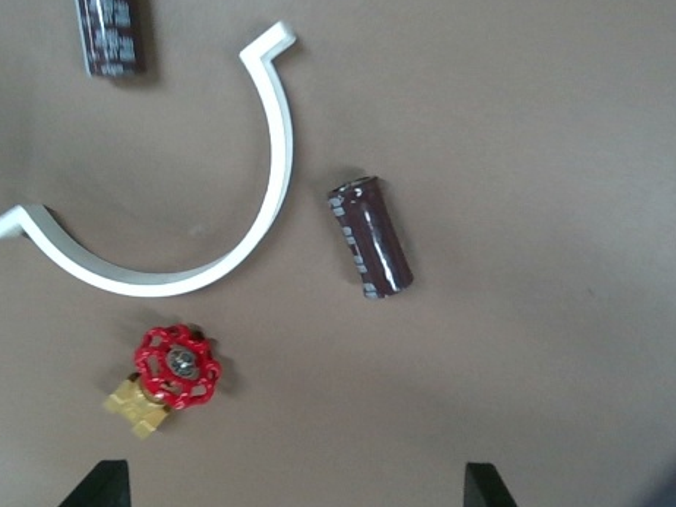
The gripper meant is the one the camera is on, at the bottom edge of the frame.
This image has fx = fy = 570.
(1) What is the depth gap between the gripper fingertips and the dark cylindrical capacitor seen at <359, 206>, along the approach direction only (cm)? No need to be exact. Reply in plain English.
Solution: The dark cylindrical capacitor seen at <359, 206> lies ahead of the gripper tips, along the gripper axis, by 14 centimetres.
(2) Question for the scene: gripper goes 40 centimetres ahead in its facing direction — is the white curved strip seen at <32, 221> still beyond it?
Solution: no
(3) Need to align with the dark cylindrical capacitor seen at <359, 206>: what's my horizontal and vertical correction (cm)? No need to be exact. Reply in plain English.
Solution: Lining the jaws up with the dark cylindrical capacitor seen at <359, 206> requires a translation of 2 centimetres to the right and 9 centimetres up.
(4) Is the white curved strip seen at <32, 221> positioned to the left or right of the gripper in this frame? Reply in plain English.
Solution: In the photo, the white curved strip seen at <32, 221> is found to the left of the gripper.
